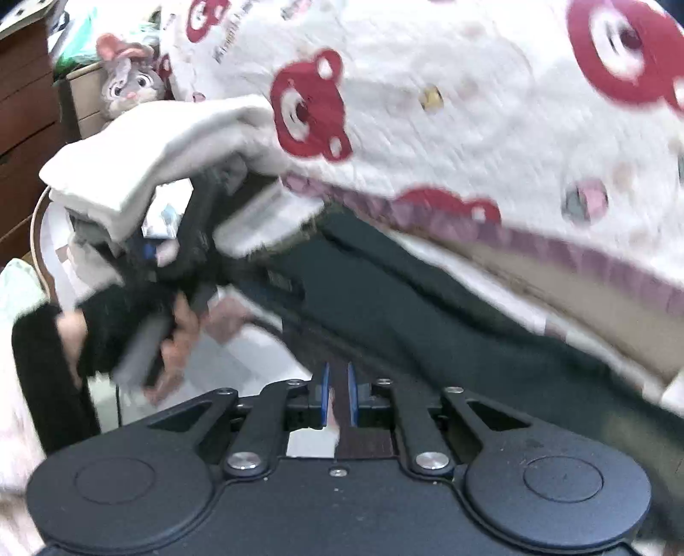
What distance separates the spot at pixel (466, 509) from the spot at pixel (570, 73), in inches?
18.6 inches.
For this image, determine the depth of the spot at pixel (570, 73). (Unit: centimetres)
25.2 centimetres.
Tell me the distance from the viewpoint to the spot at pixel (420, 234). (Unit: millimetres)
553 millimetres.
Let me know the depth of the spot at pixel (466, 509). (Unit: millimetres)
44 millimetres.
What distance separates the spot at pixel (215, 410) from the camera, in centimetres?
7.6 centimetres.
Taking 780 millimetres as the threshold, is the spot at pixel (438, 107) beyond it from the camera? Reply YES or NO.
NO.
